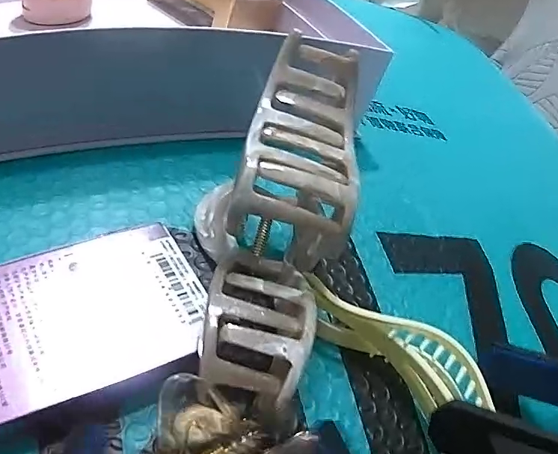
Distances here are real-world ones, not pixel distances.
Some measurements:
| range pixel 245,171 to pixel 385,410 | 9.3 cm |
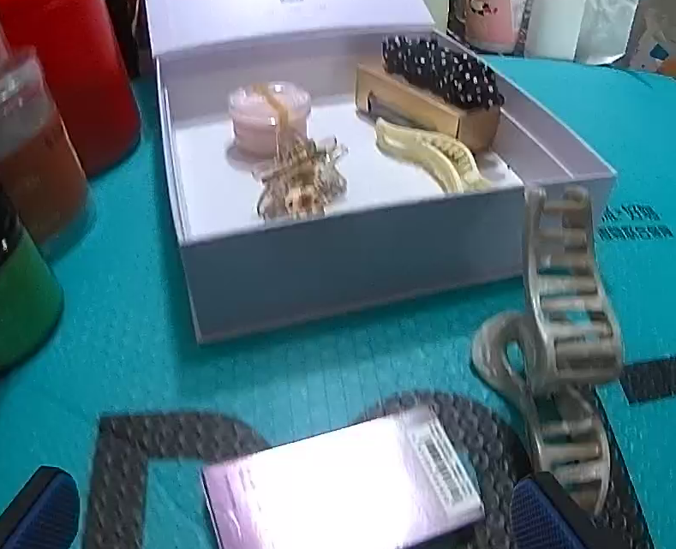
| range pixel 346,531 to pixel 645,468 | 13.6 cm |
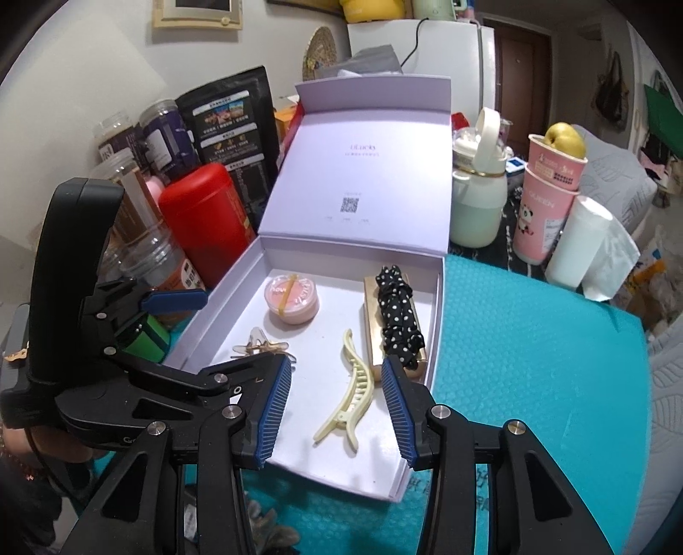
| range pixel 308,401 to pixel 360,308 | 11.6 cm |
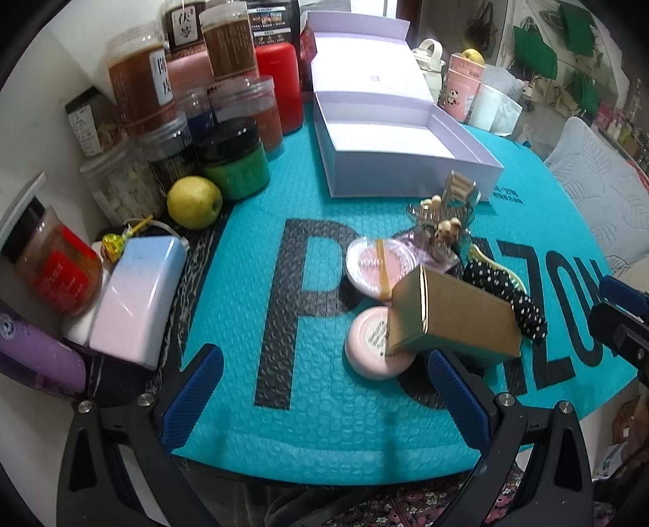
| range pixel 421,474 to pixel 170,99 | 38.2 cm |
